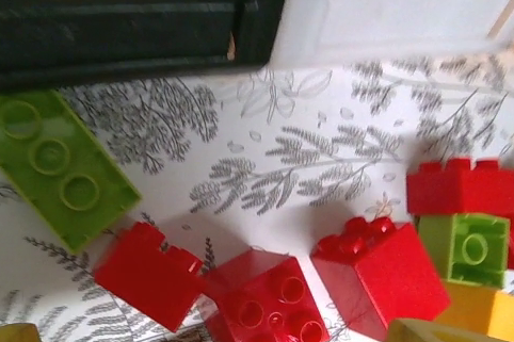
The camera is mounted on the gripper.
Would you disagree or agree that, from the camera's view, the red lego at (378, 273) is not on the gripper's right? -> disagree
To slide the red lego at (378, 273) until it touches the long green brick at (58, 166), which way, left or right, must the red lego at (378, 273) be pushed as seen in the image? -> left
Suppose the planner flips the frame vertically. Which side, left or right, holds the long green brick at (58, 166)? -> left
